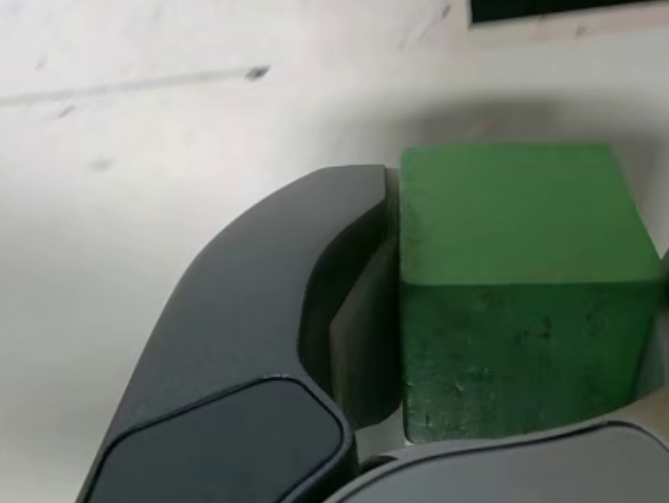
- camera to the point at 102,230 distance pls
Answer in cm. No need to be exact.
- 20 cm.
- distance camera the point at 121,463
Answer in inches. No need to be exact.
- 3 in.
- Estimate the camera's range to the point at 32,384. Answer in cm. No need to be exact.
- Its depth is about 24 cm.
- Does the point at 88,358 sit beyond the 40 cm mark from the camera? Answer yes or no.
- no
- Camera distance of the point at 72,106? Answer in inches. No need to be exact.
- It's roughly 7 in from the lens.
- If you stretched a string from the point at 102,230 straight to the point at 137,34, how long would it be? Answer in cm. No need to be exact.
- The distance is about 6 cm.
